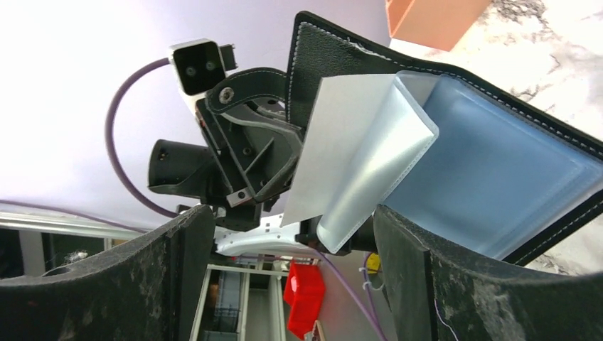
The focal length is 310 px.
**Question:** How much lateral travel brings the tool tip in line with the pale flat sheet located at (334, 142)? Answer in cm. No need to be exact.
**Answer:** Right: 2 cm.

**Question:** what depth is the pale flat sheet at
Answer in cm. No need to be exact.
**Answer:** Approximately 13 cm.

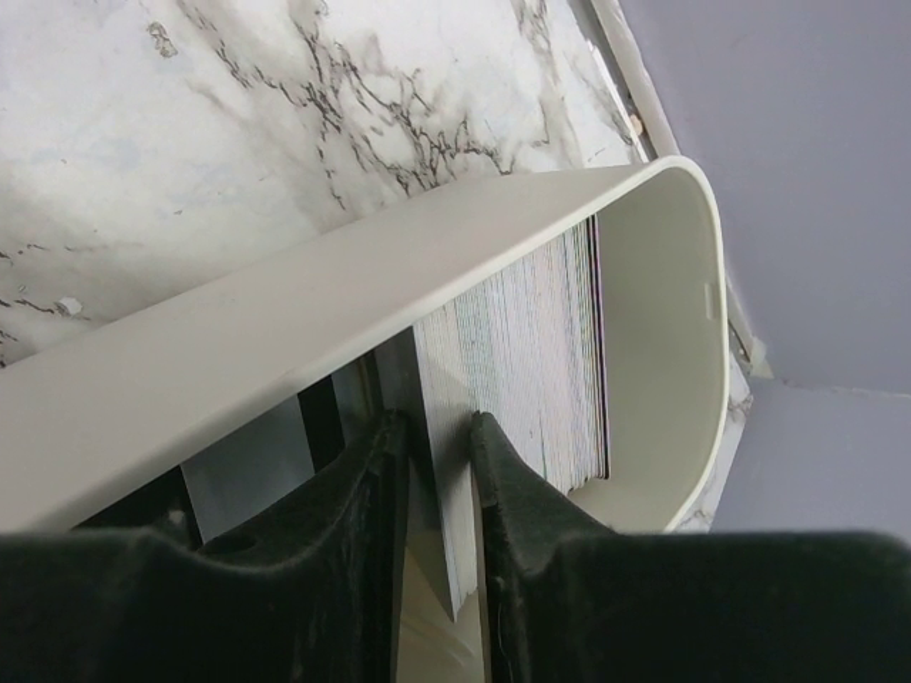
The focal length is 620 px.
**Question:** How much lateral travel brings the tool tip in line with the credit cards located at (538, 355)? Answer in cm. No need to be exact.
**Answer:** Right: 3 cm.

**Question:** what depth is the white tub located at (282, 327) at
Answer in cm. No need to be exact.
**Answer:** Approximately 10 cm.

